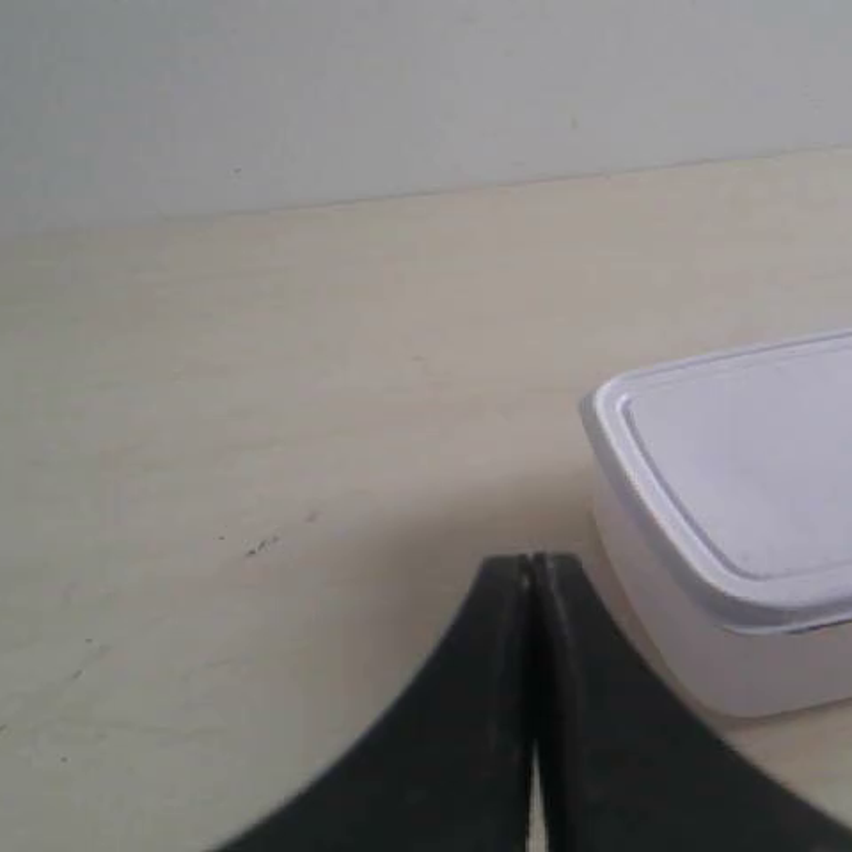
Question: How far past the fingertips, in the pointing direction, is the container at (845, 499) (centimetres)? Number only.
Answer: 16.7

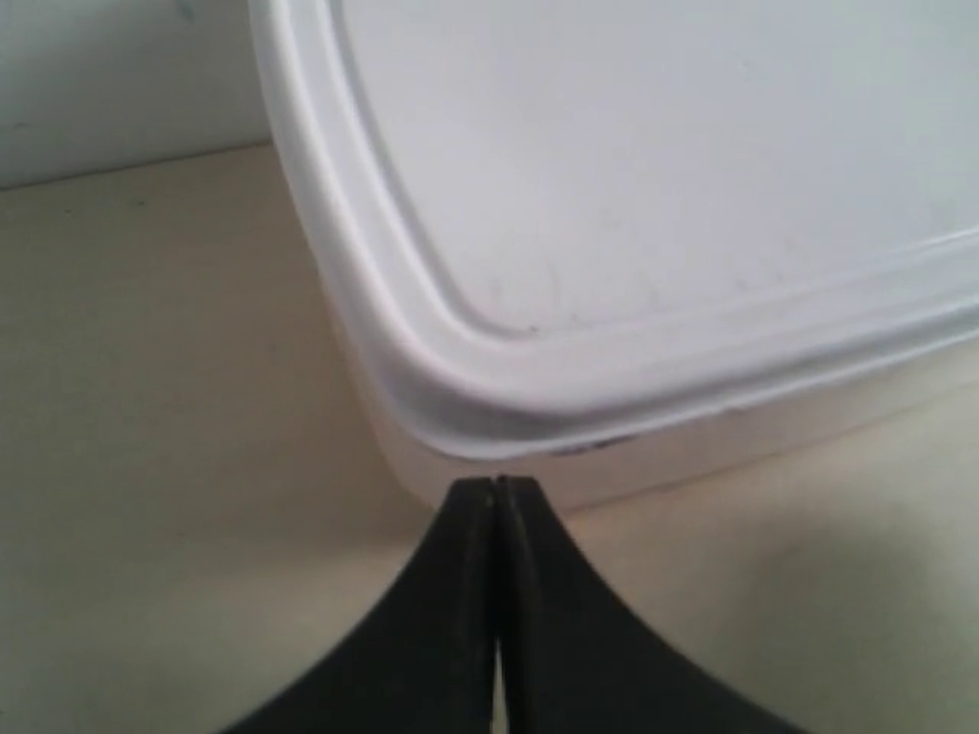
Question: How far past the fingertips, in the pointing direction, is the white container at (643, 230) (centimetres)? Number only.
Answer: 2.4

